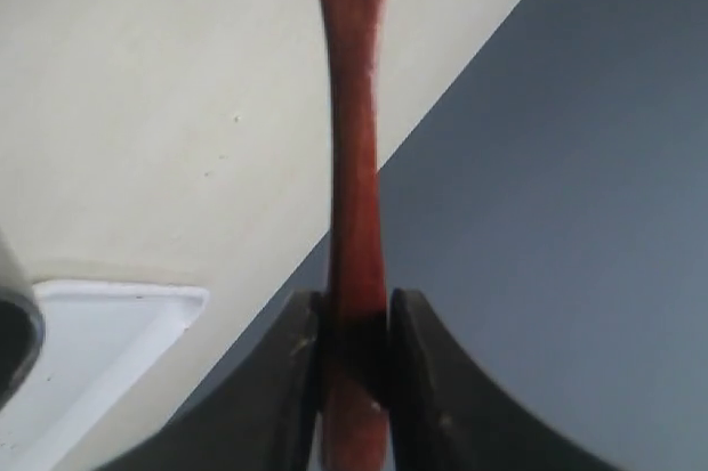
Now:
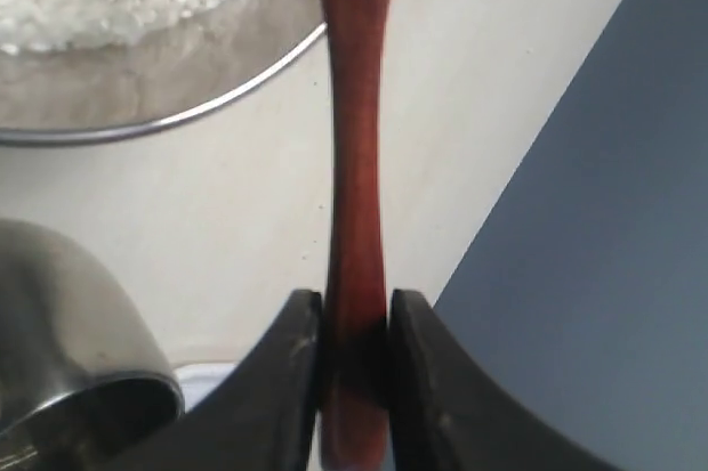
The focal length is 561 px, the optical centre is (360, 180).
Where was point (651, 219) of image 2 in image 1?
[537, 185]
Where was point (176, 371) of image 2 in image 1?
[34, 286]
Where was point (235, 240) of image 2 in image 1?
[132, 142]
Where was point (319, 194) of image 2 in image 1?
[236, 105]
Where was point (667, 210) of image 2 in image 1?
[552, 179]
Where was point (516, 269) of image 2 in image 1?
[404, 216]
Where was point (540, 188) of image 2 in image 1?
[442, 140]
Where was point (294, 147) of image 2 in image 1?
[220, 43]
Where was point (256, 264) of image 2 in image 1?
[150, 174]
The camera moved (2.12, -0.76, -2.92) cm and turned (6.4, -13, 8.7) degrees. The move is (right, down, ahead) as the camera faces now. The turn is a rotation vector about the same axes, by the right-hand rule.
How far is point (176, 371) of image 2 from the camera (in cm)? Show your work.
Match in image 1: (34, 286)
Lens distortion: small
Without the rotation = (34, 286) rotated by (-6.4, 13, -8.7) degrees = (202, 376)
Disparity in x = 202 - 176 = 26 px
Pixels from centre = 202 - 360 = -158 px
Depth = (focal length * move right - pixels from centre * move ahead) / disparity = (561 * 2.12 - (-158) * (-2.92)) / 26 = (1189.32 - 461.36) / 26 = 727.96 / 26 = 28.0 cm
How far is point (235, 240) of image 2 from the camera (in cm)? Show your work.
Match in image 1: (132, 142)
Lens distortion: small
Without the rotation = (132, 142) rotated by (-6.4, 13, -8.7) degrees = (271, 229)
Disparity in x = 271 - 235 = 36 px
Pixels from centre = 271 - 360 = -89 px
Depth = (focal length * move right - pixels from centre * move ahead) / disparity = (561 * 2.12 - (-89) * (-2.92)) / 36 = (1189.32 - 259.88) / 36 = 929.44 / 36 = 25.8 cm
